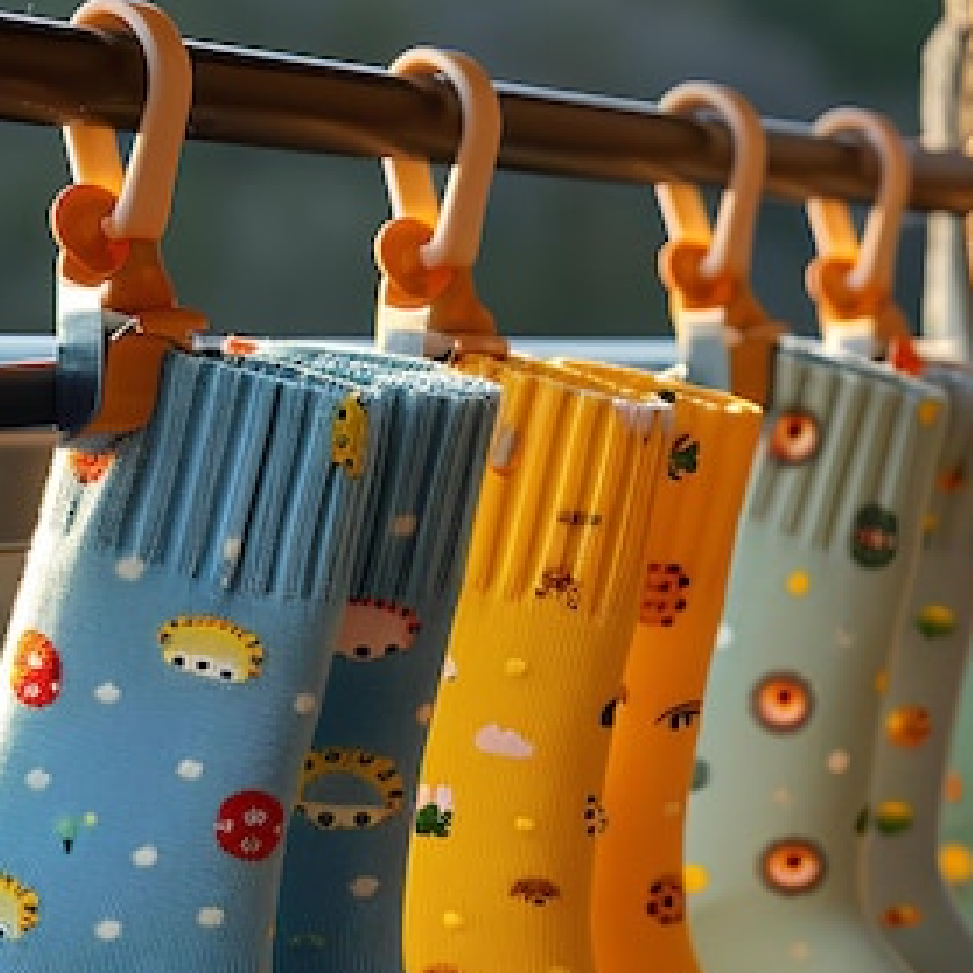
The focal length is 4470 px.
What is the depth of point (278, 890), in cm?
63.9
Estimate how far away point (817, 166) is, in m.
0.741
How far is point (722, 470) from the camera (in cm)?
67.5
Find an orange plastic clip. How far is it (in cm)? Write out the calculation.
Position in the image: (124, 222)
Edges: (113, 432), (138, 1)
Span in the image = sqrt((138 - 113)^2 + (432 - 1)^2) = 432 px
Physical span: about 5.9 cm
Depth = focal length * physical span / span in the image = 4470 * 5.9 / 432 = 61.0 cm
